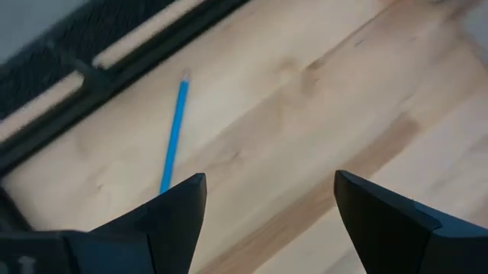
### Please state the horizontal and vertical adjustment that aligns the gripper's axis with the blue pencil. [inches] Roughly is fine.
left by 3 in, up by 1 in

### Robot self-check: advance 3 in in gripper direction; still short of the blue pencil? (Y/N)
Y

